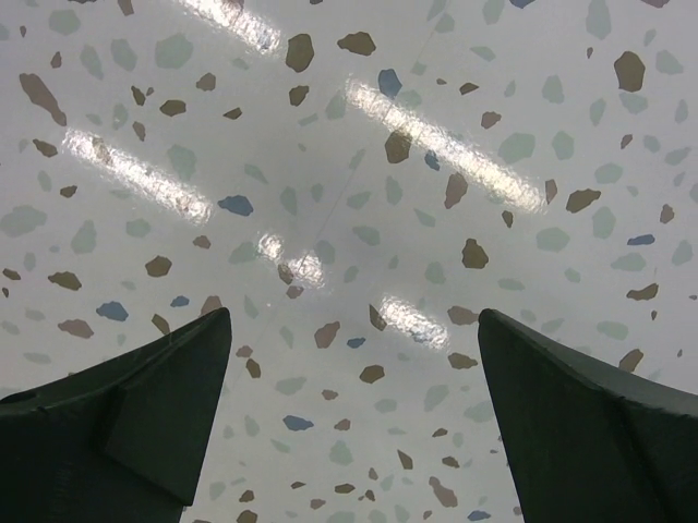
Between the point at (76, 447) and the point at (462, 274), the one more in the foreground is the point at (76, 447).
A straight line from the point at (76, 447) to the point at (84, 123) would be 22.1 cm long.
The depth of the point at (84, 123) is 23.1 cm.
